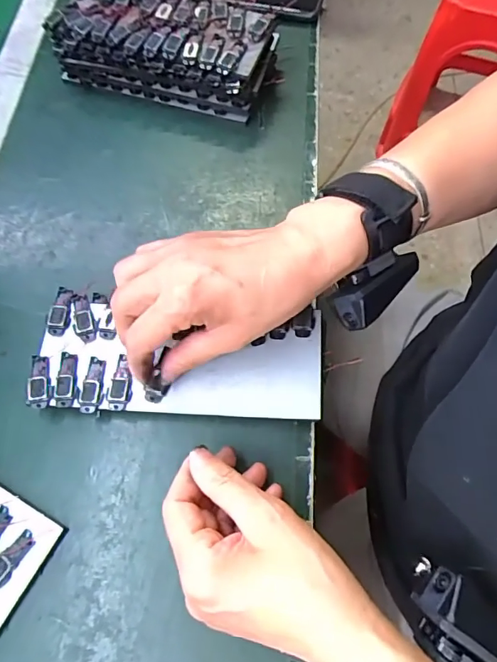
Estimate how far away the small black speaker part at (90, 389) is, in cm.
32.7
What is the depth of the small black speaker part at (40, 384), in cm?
32.8
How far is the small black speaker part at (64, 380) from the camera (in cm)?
33.0
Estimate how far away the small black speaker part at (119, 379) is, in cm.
32.8
